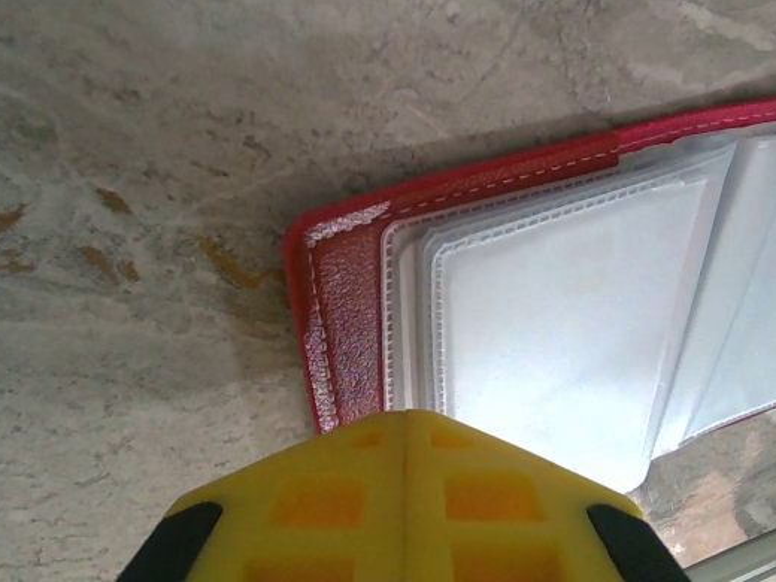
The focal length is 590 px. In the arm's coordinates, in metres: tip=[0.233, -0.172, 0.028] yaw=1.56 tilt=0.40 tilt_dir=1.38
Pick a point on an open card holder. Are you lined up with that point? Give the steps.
Open card holder: pixel (346, 314)
Where the gripper would land: (372, 382)
Offset right in the image ≈ -0.003 m
Offset up in the image ≈ 0.017 m
Image right, in the arm's axes = (cos(yaw), sin(yaw)) = (cos(1.56), sin(1.56)) = (0.011, 1.000)
Image up, in the arm's axes = (-sin(yaw), cos(yaw)) = (-1.000, 0.011)
Move = offset right × image right + offset up × image up = -0.003 × (0.011, 1.000) + 0.017 × (-1.000, 0.011) = (-0.017, -0.003) m
New position = tip + move = (0.233, -0.172) + (-0.017, -0.003) = (0.216, -0.175) m
Length of the move = √((-0.017)² + (-0.003)²) = 0.017 m
Lined up (within 0.02 m)? 0.017 < 0.02, so yes
